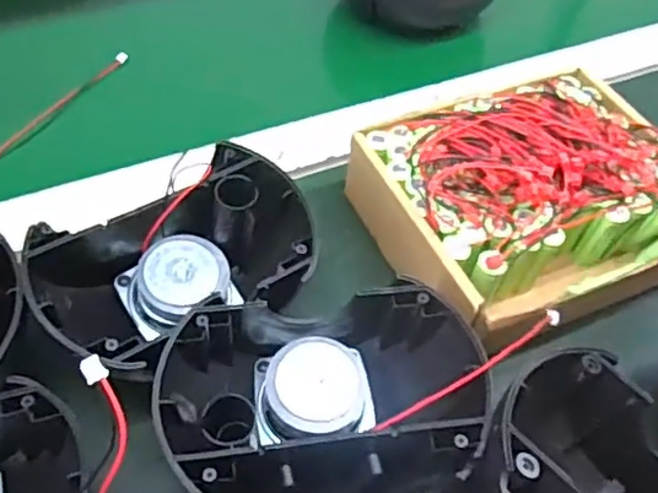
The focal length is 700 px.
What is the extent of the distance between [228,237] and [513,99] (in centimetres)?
18.2

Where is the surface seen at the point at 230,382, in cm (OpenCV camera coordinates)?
(-4.6, 6.3, 32.5)

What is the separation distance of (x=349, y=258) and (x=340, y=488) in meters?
0.143

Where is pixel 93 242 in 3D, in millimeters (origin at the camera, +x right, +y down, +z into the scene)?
(-116, -2, 341)

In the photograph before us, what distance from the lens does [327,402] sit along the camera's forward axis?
0.989 feet

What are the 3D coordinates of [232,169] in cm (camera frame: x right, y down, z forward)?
(-4.9, -3.9, 35.1)

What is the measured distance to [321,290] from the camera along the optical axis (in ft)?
1.280

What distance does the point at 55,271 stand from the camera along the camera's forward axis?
0.334 metres

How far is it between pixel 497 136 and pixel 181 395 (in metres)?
0.209

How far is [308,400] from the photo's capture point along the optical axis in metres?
0.301

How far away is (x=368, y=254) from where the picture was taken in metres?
0.411

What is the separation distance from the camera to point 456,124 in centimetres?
38.4

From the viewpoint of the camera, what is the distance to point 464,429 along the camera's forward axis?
277 millimetres

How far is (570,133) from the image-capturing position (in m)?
0.375

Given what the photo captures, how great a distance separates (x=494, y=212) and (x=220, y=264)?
0.469 feet

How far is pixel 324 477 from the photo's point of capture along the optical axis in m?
0.300
